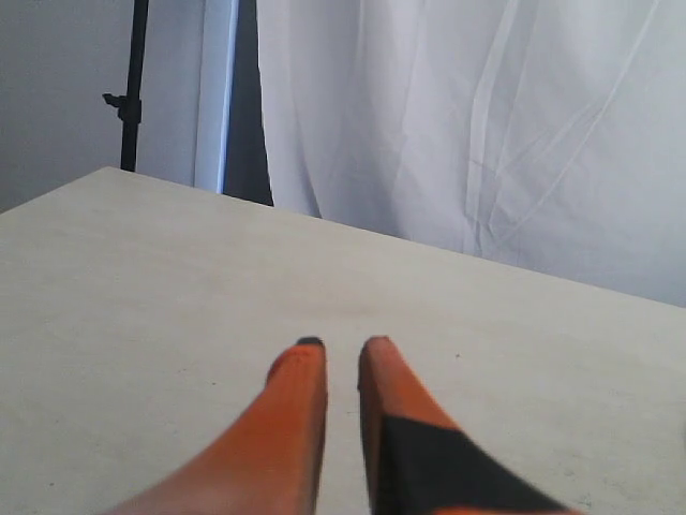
The photo places the black stand located at (134, 97) at a depth of 641 mm.
In camera coordinates, the spot at (670, 426) has a depth of 410 mm.
In camera coordinates, the spot at (397, 437) has a depth of 77 mm.
